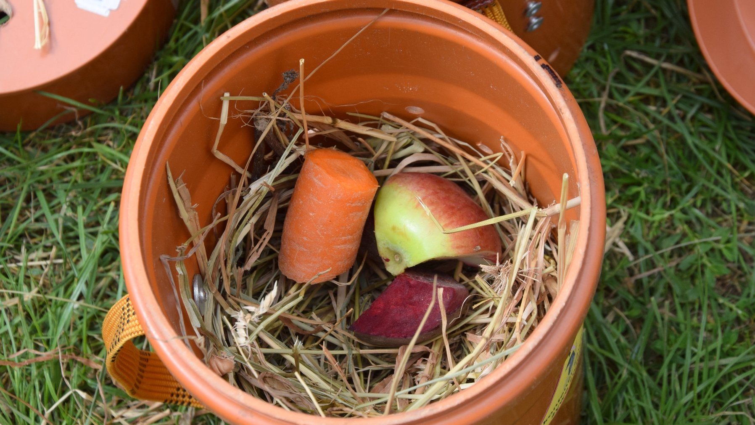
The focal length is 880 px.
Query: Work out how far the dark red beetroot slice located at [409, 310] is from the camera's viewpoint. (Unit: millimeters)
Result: Somewhere near 400 millimeters.
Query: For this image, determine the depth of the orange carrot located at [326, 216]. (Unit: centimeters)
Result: It's 39 centimeters away.
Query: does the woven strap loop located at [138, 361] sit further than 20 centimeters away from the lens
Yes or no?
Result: yes
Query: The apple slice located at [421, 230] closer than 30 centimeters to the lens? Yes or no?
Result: no
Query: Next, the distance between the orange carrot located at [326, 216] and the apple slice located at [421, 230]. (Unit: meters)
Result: Approximately 0.04 meters.
